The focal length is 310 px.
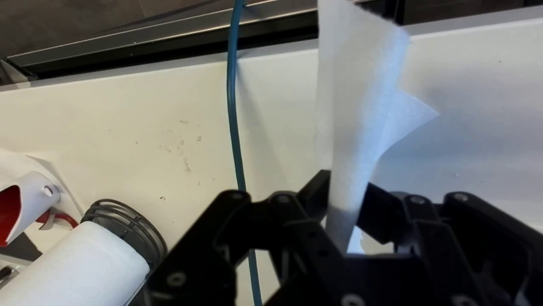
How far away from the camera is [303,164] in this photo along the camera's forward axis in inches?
13.92

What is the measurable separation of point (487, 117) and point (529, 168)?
0.205 feet

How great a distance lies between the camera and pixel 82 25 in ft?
4.586

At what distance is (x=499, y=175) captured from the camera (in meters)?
0.282

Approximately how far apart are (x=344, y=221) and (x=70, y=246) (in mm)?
478

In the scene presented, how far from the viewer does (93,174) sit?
51.5cm

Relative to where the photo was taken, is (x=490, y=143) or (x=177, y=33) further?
(x=177, y=33)

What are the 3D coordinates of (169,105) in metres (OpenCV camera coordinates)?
(-0.124, -0.058, 0.373)

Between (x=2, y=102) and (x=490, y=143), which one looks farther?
(x=2, y=102)

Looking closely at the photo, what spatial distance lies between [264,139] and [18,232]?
19.99 inches

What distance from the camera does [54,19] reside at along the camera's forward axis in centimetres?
143.2

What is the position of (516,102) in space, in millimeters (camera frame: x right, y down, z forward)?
(191, -41, 246)

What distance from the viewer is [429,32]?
24.3cm

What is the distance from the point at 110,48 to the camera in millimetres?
402

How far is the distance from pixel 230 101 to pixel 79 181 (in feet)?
1.260

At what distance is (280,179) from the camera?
1.241 ft

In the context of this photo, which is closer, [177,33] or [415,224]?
[415,224]
